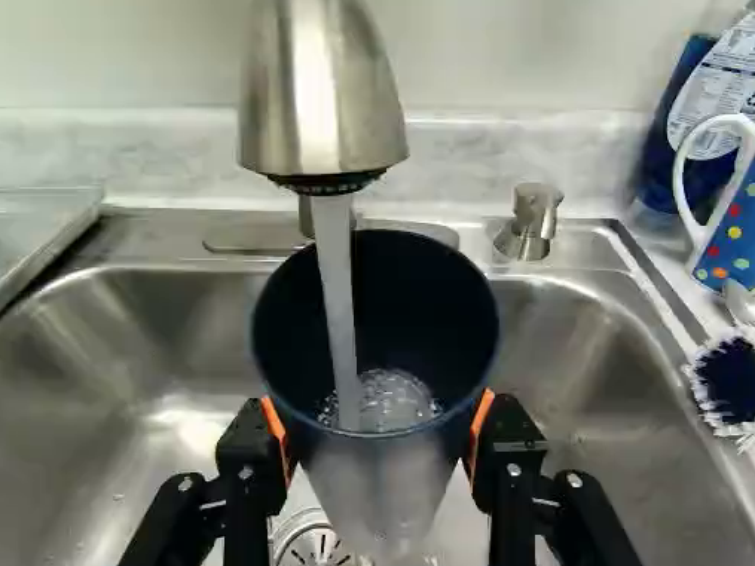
Query: Towing the faucet and the soap bottle at column 721, row 88 away from the lens together, is the faucet the trailing one? Answer in JSON.
Result: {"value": "yes"}
Query: If your gaze crosses the photo side to side and lands on the soap pump later than the soap bottle at column 721, row 88, which edge is it heading toward, right or left? Answer in JSON.
Result: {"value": "left"}
Query: Which direction, left or right as seen in the image, should the soap bottle at column 721, row 88 be nudged to get it farther from the soap pump? Answer in JSON.
Result: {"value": "right"}
